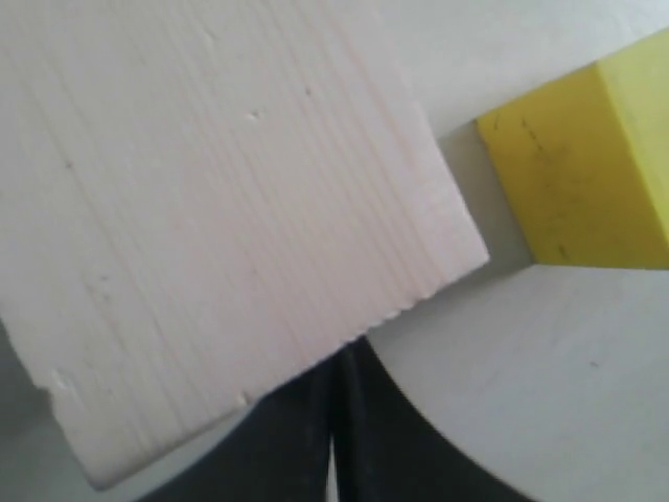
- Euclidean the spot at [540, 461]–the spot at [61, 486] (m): 0.161
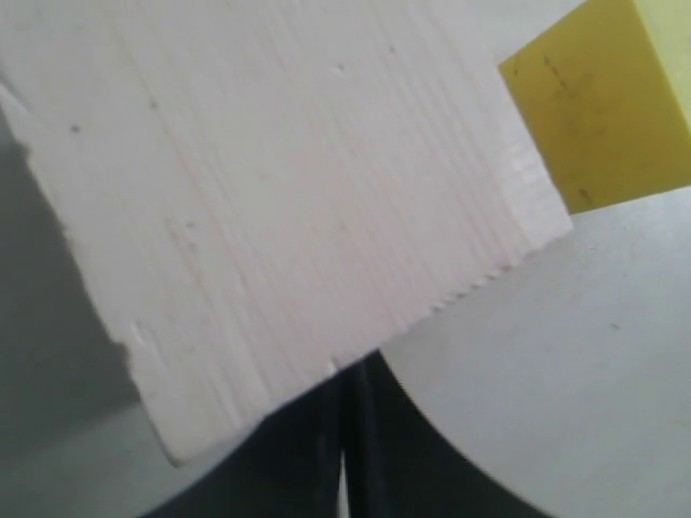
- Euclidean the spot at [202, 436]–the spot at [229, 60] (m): 0.052
